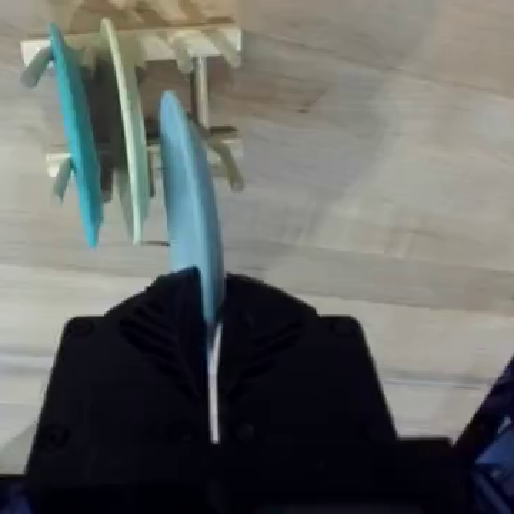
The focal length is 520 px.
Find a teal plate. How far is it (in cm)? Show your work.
Pixel: (69, 80)
Opposite edges: (59, 30), (98, 230)
Apparent span = √((98 − 59)² + (230 − 30)²) = 204 px
Actual span ≈ 9.2 cm
Depth = focal length × actual span / apparent span = 520 × 9.2 / 204 = 23.5 cm
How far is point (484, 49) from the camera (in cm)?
34.1
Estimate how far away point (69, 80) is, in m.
0.223
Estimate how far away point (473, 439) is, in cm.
151.8
